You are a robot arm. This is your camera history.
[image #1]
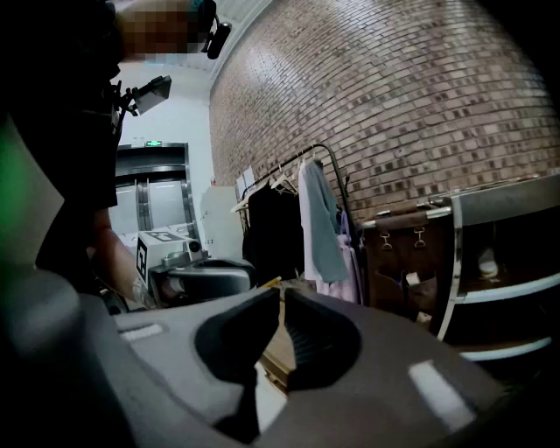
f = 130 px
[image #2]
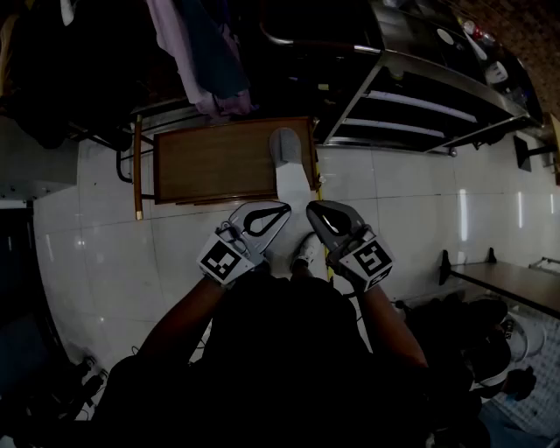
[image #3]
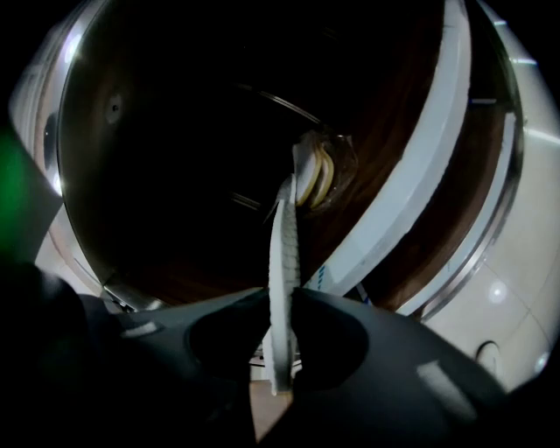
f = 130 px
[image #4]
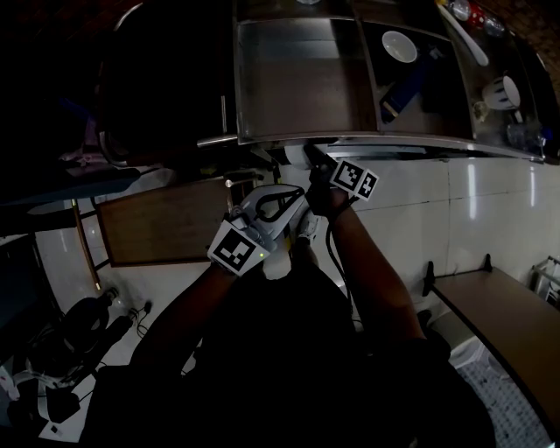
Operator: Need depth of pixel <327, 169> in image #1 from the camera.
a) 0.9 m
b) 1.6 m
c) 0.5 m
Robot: a
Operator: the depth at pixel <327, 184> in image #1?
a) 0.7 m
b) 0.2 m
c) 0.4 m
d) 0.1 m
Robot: a
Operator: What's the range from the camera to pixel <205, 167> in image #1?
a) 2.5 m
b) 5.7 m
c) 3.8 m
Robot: a
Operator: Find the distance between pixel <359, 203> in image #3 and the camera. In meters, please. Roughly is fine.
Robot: 0.1 m
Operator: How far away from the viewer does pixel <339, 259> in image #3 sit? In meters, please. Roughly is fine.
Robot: 0.1 m
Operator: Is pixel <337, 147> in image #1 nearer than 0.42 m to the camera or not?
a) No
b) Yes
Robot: a
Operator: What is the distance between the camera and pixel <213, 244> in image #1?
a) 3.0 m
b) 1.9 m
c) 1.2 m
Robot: b
